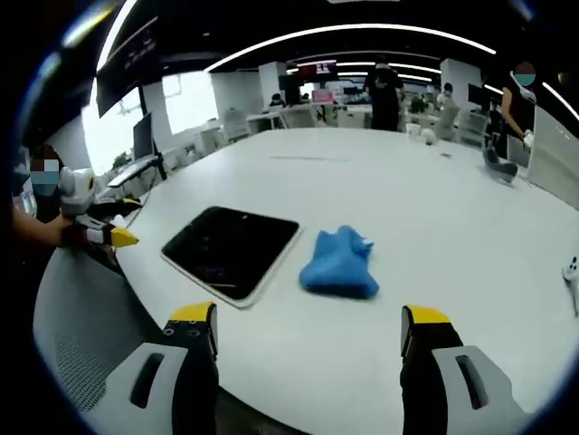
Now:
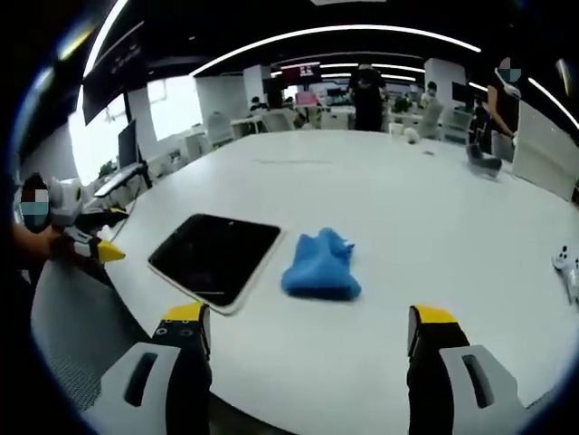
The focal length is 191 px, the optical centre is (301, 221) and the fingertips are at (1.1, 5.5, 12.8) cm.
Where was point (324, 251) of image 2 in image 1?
[343, 248]
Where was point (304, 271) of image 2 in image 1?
[322, 268]
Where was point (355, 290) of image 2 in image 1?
[373, 289]
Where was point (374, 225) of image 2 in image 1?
[392, 224]
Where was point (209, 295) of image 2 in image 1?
[224, 288]
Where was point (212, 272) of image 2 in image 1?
[226, 265]
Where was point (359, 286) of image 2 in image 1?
[377, 285]
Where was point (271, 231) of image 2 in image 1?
[290, 226]
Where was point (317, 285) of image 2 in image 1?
[335, 282]
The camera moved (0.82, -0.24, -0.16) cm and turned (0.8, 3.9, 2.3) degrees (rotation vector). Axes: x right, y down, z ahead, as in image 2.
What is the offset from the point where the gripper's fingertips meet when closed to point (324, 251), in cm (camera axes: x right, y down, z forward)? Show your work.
Same point in image 1: (343, 248)
Lens distortion: small
Corrected for the turn = (343, 248) rotated by (-0.8, -3.9, -2.3) degrees = (331, 249)
Shift in x = 331 − 324 = 7 px, too small to triangulate
Depth ≈ 21.7 cm
Right of the camera = (x − centre x) × depth / focal length = (324 − 301) × 21.7 / 191 = 2.6 cm
Down from the camera = (y − centre y) × depth / focal length = (251 − 221) × 21.7 / 191 = 3.4 cm
From the fingertips = (right, down, depth) − fingertips = (2.6, 3.4, 21.7) − (1.1, 5.5, 12.8) = (1.5, -2.1, 8.9) cm
Between the fingers? no
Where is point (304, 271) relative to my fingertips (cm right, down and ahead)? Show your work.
Same point in image 1: (322, 268)
Lens distortion: small
Corrected for the turn = (322, 268) rotated by (-0.8, -3.9, -2.3) degrees = (311, 270)
Shift in x = 311 − 304 = 7 px, too small to triangulate
Depth ≈ 20.3 cm
Right of the camera = (x − centre x) × depth / focal length = (304 − 301) × 20.3 / 191 = 0.3 cm
Down from the camera = (y − centre y) × depth / focal length = (271 − 221) × 20.3 / 191 = 5.3 cm
From the fingertips = (right, down, depth) − fingertips = (0.3, 5.3, 20.3) − (1.1, 5.5, 12.8) = (-0.8, -0.2, 7.5) cm
Between the fingers? no
